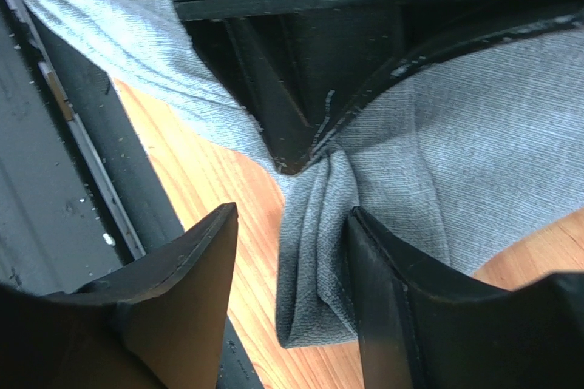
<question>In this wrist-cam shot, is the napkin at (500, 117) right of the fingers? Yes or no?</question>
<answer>yes</answer>
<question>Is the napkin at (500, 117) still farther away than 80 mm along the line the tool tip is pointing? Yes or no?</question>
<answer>no</answer>
